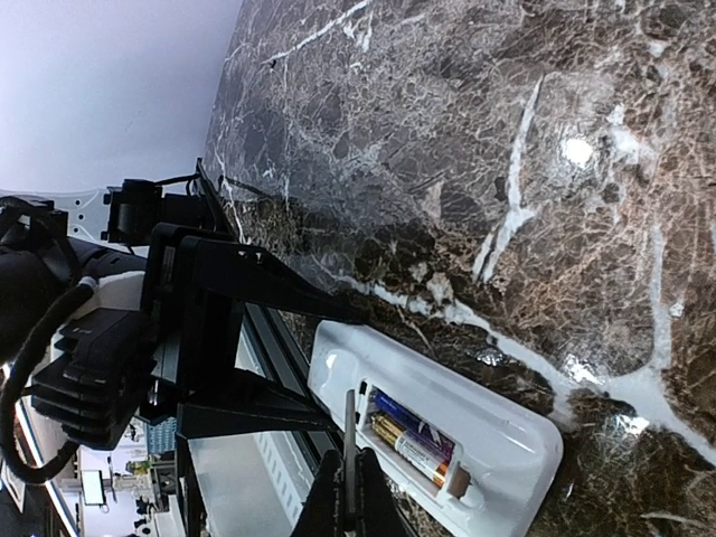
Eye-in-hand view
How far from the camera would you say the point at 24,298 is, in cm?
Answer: Roughly 13.7 cm.
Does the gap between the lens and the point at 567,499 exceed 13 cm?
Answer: No.
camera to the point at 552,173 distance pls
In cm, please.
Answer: Roughly 10.3 cm.
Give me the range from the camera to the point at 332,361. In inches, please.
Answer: Roughly 6.8 in.
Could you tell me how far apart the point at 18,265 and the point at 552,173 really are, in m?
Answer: Roughly 0.229 m.
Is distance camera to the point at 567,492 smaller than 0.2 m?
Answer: Yes.
